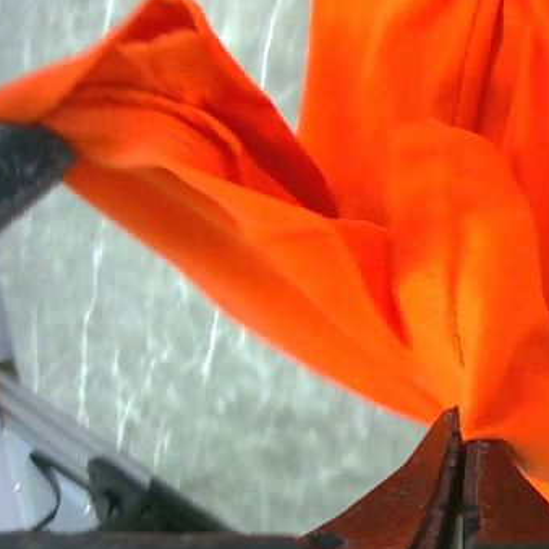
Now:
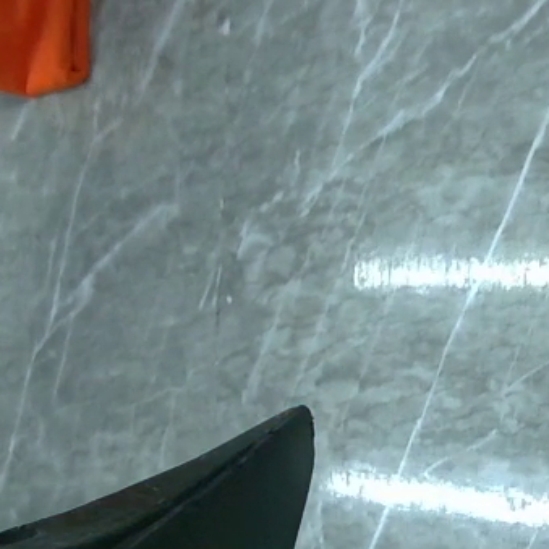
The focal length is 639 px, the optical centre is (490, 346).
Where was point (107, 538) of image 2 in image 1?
on the gripper
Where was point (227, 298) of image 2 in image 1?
hidden
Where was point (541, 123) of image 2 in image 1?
out of view
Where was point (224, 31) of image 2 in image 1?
out of view
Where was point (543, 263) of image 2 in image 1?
out of view
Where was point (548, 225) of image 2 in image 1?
out of view
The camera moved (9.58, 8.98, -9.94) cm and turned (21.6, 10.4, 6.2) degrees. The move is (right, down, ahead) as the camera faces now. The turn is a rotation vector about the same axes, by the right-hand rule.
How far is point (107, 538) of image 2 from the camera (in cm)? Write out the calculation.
Match in image 1: it moves with the camera, so can't triangulate
Depth by eye: about 7.4 cm
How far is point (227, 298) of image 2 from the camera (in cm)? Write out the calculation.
Match in image 1: hidden, so can't triangulate
Depth by eye: about 36.4 cm
